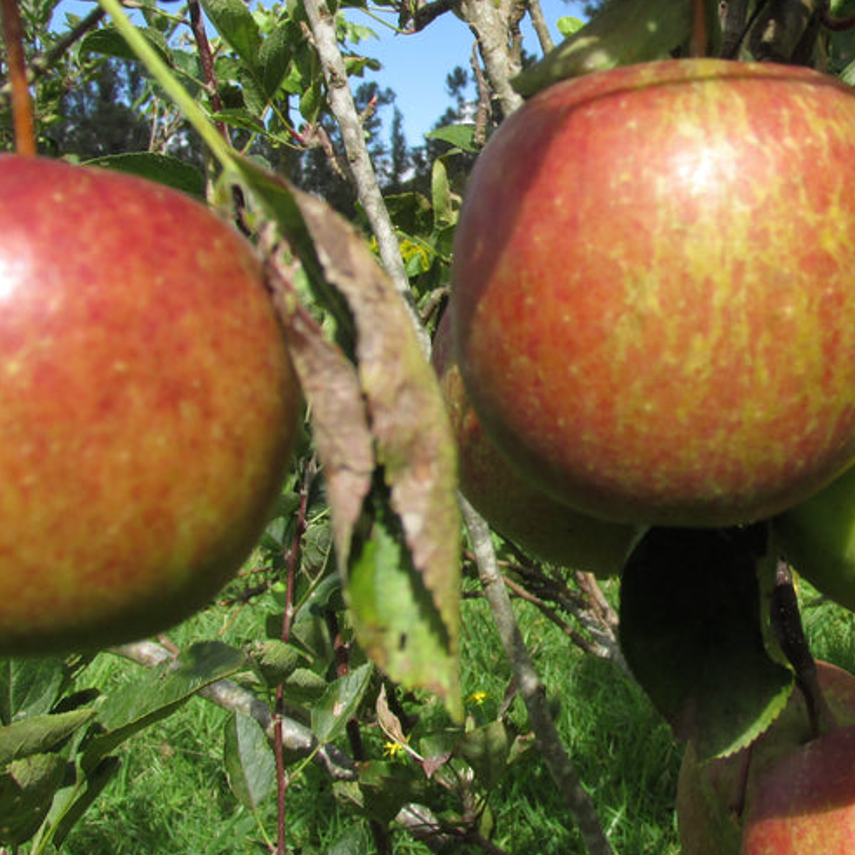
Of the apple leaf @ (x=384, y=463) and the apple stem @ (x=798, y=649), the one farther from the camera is the apple stem.
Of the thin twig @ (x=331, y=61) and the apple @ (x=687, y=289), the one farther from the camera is the thin twig.
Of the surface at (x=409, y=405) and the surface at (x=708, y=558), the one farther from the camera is the surface at (x=708, y=558).
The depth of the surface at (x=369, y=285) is 0.240 meters.
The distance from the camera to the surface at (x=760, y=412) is 0.266 meters.
